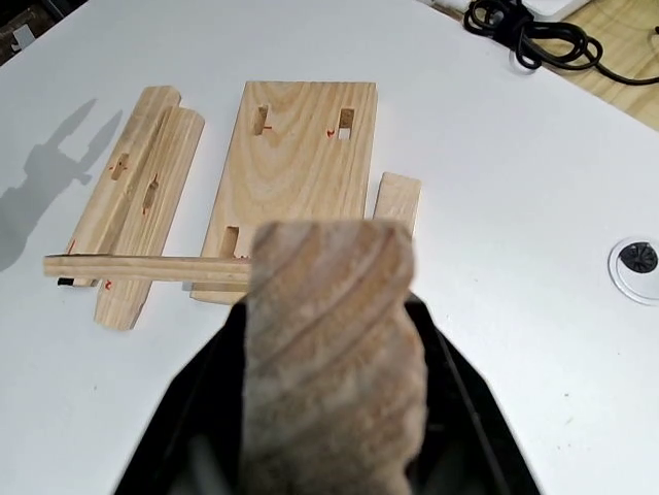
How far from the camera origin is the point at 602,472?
0.712 feet

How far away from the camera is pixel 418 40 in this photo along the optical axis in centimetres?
34.8

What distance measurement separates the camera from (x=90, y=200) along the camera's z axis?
31.3 cm

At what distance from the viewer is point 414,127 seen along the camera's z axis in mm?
317

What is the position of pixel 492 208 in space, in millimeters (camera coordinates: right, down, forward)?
(147, -51, 282)

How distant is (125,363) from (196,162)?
0.210 metres

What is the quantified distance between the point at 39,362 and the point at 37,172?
221mm

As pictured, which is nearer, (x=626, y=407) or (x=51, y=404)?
(x=626, y=407)

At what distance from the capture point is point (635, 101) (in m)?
0.307

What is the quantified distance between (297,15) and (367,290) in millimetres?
447

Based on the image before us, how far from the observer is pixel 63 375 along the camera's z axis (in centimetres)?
28.6

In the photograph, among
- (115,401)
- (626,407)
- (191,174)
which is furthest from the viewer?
(191,174)

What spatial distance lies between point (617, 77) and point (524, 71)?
0.094 meters

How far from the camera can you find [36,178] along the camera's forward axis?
0.359 m

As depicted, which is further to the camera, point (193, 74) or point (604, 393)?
point (193, 74)

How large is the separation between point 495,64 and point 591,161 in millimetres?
139

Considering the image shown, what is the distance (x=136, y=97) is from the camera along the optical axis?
37.8 cm

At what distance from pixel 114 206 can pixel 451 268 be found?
0.322m

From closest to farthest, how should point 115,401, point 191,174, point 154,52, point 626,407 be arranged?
point 626,407 → point 115,401 → point 191,174 → point 154,52

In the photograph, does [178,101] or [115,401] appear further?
[178,101]

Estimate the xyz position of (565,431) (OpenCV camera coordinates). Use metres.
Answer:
(0.173, 0.121, 0.227)

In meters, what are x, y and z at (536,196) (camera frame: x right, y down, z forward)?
(0.186, -0.061, 0.280)

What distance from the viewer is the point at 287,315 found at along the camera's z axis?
0.065 metres
